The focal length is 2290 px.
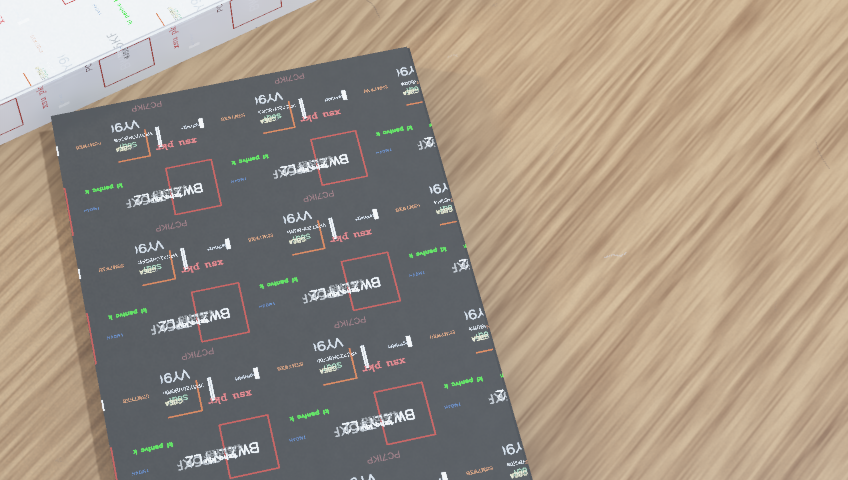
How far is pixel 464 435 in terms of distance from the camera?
2.566 feet

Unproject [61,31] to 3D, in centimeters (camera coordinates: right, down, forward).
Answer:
(-13.6, -7.8, 86.1)

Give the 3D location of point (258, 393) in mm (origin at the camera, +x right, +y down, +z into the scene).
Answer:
(-57, 53, 792)

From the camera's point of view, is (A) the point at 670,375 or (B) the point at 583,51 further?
(B) the point at 583,51

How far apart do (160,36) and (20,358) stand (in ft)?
0.446

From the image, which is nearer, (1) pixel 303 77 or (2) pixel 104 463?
(2) pixel 104 463

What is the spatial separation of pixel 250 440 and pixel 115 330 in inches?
2.59

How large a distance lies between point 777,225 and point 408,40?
160 millimetres

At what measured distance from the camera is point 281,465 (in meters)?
0.777

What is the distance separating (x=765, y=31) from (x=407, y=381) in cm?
21.1

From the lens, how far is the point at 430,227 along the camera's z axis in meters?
0.827

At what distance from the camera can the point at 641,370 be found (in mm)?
809

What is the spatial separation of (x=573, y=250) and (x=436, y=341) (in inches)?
2.69

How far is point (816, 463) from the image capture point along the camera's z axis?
0.789m

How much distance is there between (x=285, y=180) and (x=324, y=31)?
0.080 metres

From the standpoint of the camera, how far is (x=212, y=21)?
87.4 centimetres

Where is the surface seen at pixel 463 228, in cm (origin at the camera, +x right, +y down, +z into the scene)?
(1.4, -0.4, 84.1)

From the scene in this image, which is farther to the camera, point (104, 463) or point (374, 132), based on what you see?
point (374, 132)

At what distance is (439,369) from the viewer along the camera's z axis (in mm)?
796

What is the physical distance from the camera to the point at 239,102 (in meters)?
0.857

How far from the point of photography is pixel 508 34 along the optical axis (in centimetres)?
88.8
